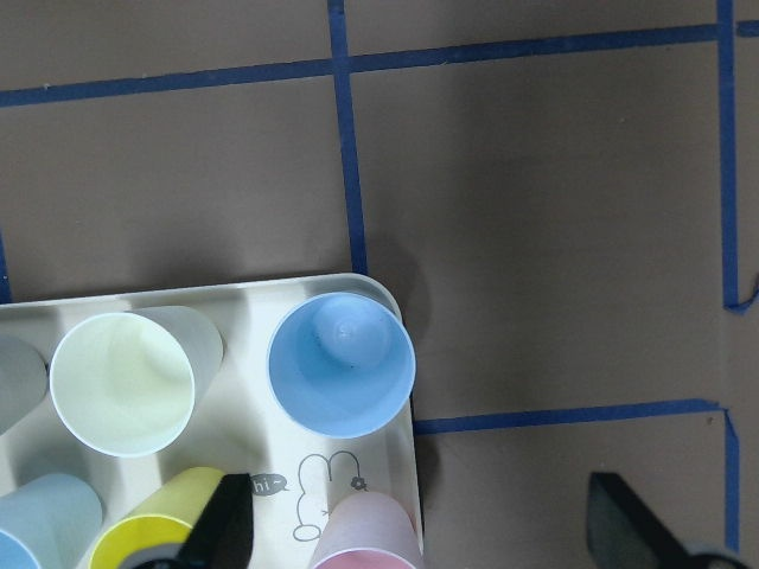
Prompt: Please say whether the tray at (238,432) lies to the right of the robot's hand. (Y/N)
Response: N

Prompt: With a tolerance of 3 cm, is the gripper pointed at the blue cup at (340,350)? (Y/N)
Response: N

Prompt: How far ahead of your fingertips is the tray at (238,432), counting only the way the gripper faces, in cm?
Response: 20.7 cm

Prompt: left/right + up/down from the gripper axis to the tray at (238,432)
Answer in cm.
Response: left: 11.2 cm and down: 6.5 cm

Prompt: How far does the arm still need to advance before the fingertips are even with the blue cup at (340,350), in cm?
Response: 20.6 cm

